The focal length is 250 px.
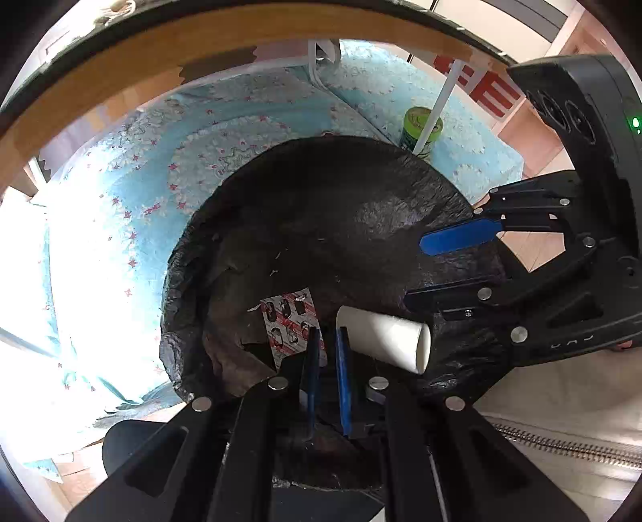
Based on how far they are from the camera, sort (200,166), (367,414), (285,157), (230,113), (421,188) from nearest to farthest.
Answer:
(367,414) < (285,157) < (421,188) < (200,166) < (230,113)

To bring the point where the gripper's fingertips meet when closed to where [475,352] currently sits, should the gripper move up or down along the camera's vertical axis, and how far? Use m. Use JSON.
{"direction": "down", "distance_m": 0.031}

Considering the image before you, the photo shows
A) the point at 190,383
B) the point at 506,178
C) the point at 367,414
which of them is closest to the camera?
the point at 367,414

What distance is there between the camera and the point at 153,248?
0.25 m

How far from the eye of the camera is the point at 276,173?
14.9 centimetres

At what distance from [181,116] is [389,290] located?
0.46 m

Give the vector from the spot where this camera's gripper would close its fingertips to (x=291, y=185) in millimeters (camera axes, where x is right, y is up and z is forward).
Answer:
(-25, 98, 35)

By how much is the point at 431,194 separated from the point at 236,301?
18.7cm

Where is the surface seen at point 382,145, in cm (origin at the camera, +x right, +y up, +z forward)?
(3.9, 9.2, 15.5)

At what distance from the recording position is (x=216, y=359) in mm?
135

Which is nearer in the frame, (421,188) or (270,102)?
(421,188)

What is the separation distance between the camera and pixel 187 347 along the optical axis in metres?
0.10

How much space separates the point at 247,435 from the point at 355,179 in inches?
6.96

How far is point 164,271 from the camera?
249 millimetres

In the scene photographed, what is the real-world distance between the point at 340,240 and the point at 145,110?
0.51 meters

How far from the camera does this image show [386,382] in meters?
0.08

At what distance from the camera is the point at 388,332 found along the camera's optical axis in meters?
0.23

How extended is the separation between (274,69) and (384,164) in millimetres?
532

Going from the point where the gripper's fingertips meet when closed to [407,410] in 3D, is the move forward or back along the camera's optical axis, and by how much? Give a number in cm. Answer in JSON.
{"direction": "back", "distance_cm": 6.6}

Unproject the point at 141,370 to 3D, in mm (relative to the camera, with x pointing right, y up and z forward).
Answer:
(-221, -114, 215)

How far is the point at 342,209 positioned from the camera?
20.5cm

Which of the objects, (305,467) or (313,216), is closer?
(305,467)

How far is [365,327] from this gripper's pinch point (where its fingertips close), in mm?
125

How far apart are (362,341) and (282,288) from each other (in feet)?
0.34

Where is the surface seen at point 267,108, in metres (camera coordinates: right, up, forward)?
(-0.110, 0.304, 0.366)

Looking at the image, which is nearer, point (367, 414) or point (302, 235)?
point (367, 414)

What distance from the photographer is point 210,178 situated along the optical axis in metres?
0.30
